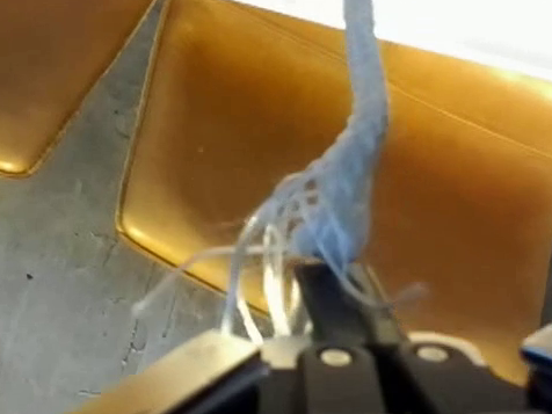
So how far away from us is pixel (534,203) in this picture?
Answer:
~0.783 m
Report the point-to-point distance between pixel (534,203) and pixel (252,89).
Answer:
~0.271 m
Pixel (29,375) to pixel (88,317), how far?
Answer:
~0.078 m
